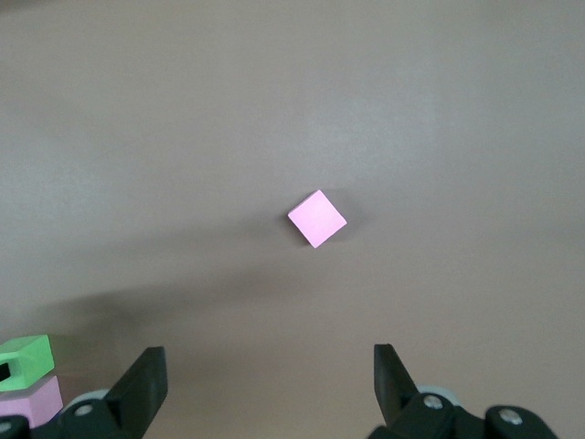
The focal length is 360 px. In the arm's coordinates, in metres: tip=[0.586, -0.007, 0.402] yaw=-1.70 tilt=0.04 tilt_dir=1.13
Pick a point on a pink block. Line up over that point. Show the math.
Pink block: at (317, 219)
Where the gripper would land: (294, 231)
Offset right in the picture ≈ 0.035 m
Offset up in the picture ≈ 0.025 m
Picture right, in the arm's axes = (cos(yaw), sin(yaw)) = (cos(-1.70), sin(-1.70)) = (-0.129, -0.992)
Picture up, in the arm's axes = (-sin(yaw), cos(yaw)) = (0.992, -0.129)
Move = offset right · picture right + offset up · picture up = 0.035 · (-0.129, -0.992) + 0.025 · (0.992, -0.129) = (0.020, -0.038) m
Goal = tip + move = (0.586, -0.007) + (0.020, -0.038) = (0.606, -0.045) m
Distance to move = √(0.020² + (-0.038)²) = 0.043 m
Lined up before the move (within 0.02 m)? 0.043 ≥ 0.02, so no
